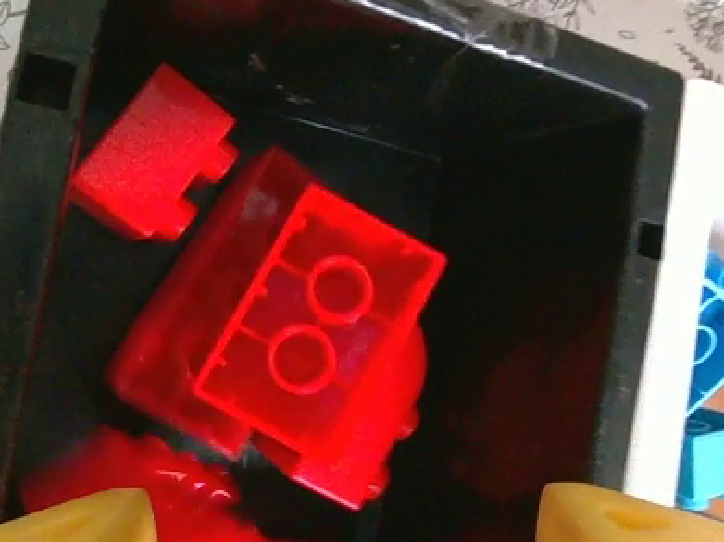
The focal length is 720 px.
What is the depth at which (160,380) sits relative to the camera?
15.3 centimetres

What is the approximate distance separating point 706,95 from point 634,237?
0.035 m

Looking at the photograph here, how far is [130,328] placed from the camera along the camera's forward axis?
0.174m

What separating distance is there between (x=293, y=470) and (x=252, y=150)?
80 mm

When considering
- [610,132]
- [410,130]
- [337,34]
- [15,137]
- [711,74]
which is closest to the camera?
[15,137]

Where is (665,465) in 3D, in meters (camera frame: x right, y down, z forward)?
(0.060, 0.038, 0.146)

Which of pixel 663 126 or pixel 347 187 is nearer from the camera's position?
pixel 663 126

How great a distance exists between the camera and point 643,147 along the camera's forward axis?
0.142 meters

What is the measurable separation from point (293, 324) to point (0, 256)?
5.7 centimetres

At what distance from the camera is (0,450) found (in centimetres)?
9.5

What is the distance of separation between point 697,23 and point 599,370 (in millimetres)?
171

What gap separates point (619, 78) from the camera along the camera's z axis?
0.138 m

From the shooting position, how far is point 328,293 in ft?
0.464

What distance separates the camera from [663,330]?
0.145 meters

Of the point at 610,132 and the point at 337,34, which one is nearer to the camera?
the point at 337,34

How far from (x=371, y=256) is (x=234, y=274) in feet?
0.099

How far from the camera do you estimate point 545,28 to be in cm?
13.1

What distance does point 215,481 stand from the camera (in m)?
0.155

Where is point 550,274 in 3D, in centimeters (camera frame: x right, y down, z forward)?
(4.1, 0.1, 15.9)

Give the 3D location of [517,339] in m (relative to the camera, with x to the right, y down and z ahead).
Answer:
(0.035, 0.016, 0.166)

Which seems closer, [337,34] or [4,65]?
[337,34]

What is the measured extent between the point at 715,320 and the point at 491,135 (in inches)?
3.33

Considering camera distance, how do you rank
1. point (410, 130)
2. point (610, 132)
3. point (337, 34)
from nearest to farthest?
point (337, 34) → point (610, 132) → point (410, 130)
